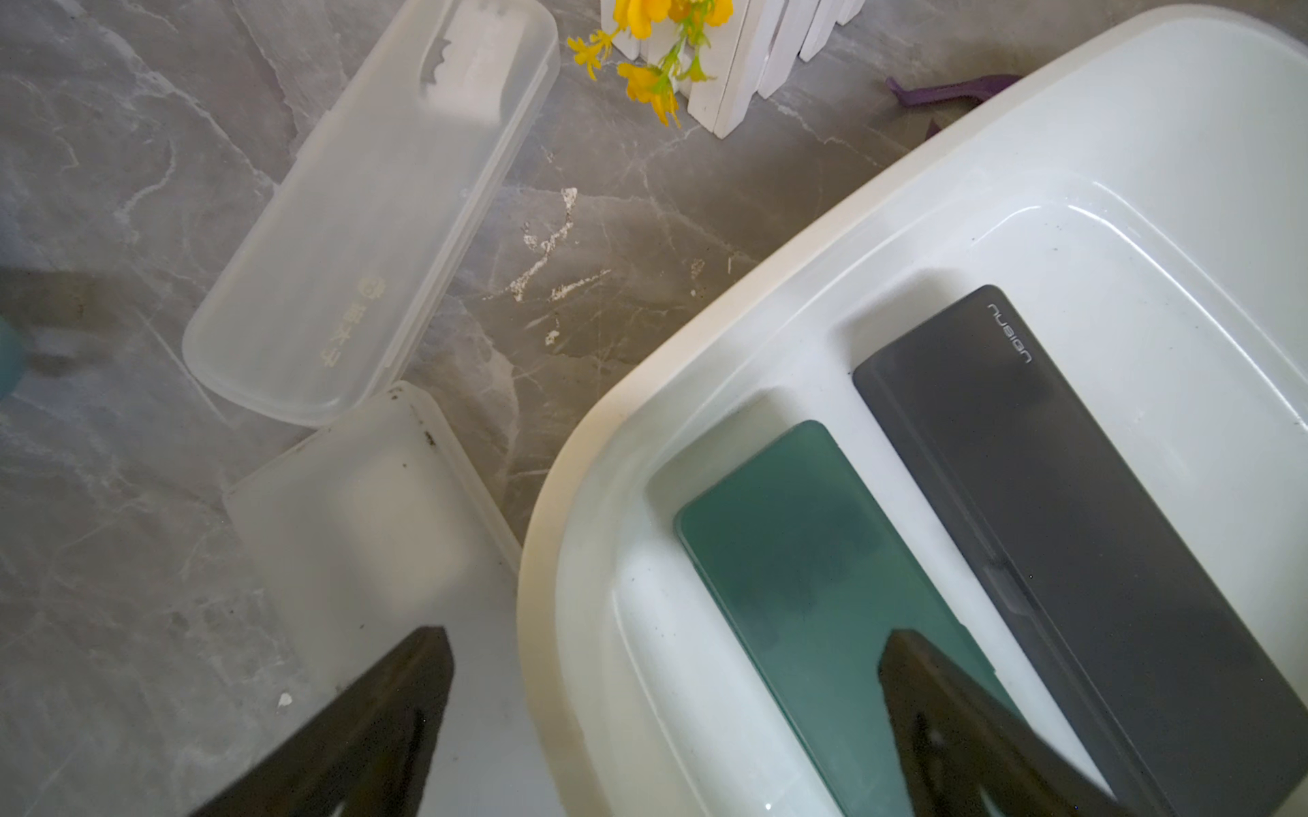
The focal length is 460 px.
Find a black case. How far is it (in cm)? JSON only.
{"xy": [1187, 716], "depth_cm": 16.6}
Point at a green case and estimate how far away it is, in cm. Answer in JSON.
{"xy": [811, 571], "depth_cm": 16.8}
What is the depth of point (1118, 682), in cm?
16.7
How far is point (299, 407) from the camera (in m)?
0.174
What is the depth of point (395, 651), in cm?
9.0
